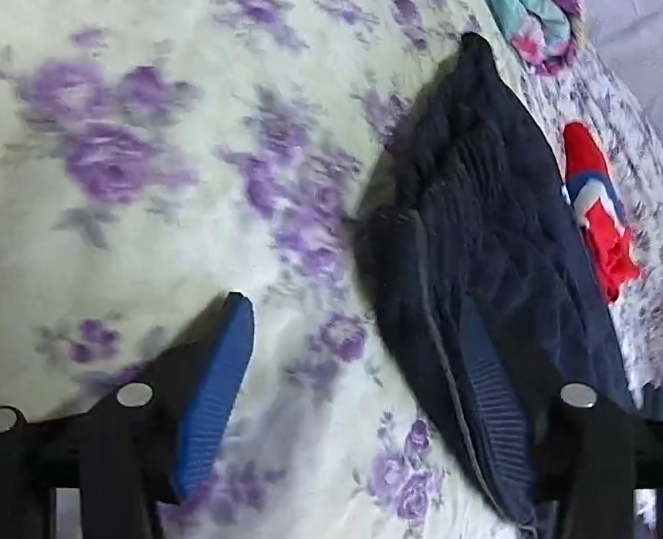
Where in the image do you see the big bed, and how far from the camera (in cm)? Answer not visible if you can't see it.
1,4, 9 cm
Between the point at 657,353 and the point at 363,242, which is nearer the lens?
the point at 363,242
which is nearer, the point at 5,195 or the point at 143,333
the point at 5,195
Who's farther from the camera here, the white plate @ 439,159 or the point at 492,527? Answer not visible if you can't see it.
not visible
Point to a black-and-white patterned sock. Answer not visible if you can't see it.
not visible
